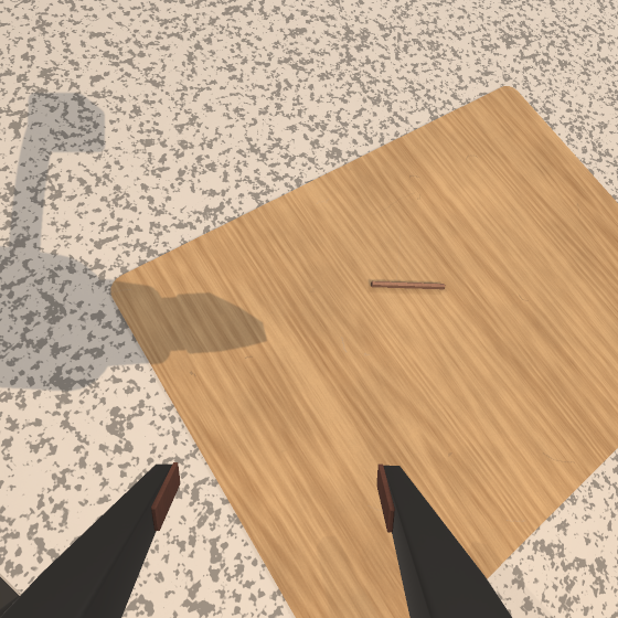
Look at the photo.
- right of the claw: the driver bit? Yes or no?
- Yes.
- How much does the wrist need to advance for the fingertips to be even with the driver bit?
- Around 14.1cm.
- How far away from the fingertips is the spot at (x=118, y=234)?
- Around 18.9cm.
- distance from camera to the spot at (x=425, y=144)?
- Around 29.6cm.
